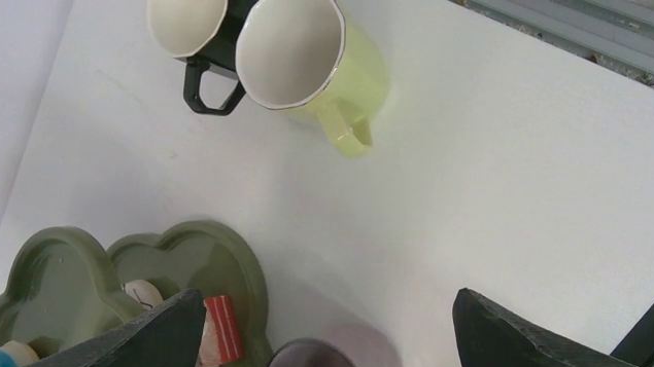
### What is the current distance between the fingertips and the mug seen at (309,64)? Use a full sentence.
The separation between the fingertips and the mug seen at (309,64) measures 22.5cm.

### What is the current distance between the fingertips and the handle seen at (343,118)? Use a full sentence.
The separation between the fingertips and the handle seen at (343,118) measures 17.6cm.

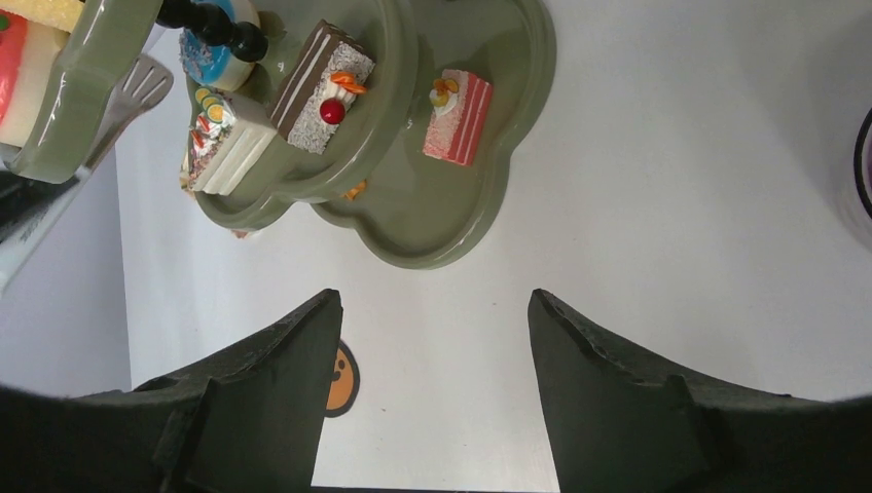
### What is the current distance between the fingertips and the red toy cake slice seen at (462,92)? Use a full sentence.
The separation between the fingertips and the red toy cake slice seen at (462,92) measures 21.6cm.

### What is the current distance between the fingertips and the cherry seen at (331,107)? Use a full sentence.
The separation between the fingertips and the cherry seen at (331,107) measures 13.2cm.

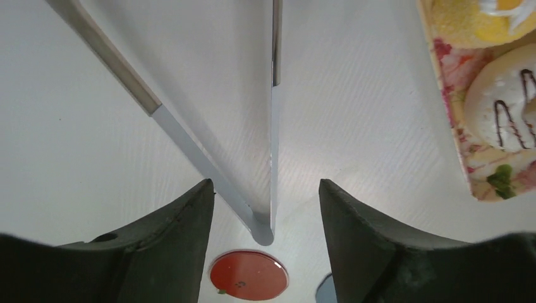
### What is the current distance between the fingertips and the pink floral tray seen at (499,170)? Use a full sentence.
The separation between the fingertips and the pink floral tray measures 20.8cm.

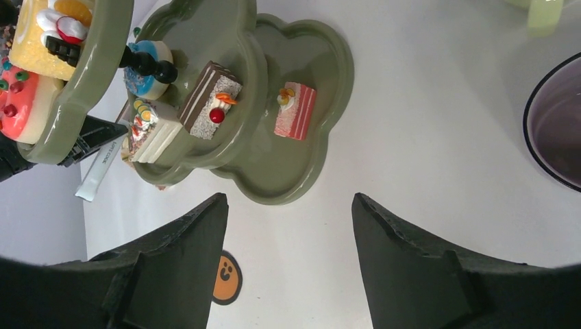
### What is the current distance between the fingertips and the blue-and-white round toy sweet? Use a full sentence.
The separation between the fingertips and the blue-and-white round toy sweet measures 25.5cm.

